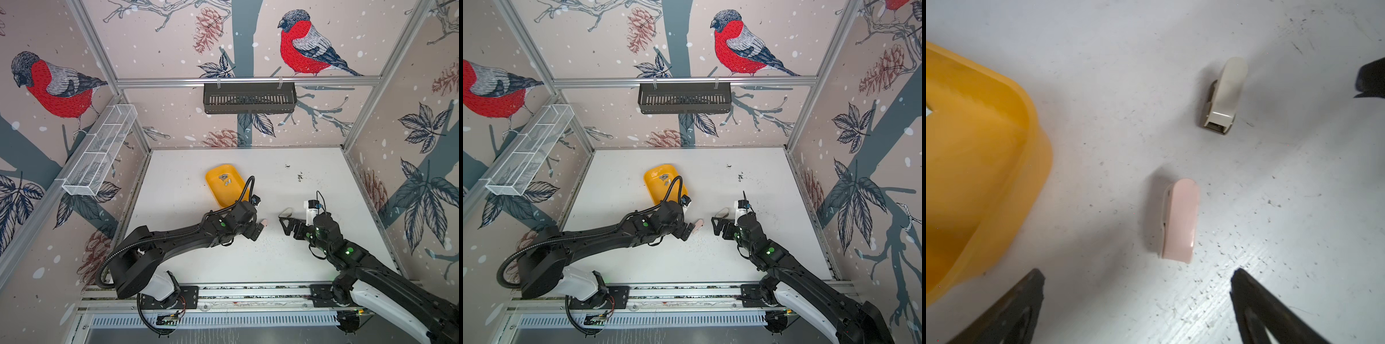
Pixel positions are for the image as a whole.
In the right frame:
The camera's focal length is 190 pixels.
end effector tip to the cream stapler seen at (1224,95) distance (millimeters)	170
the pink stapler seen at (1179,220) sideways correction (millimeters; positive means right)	35
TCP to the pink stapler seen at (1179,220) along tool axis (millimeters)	57
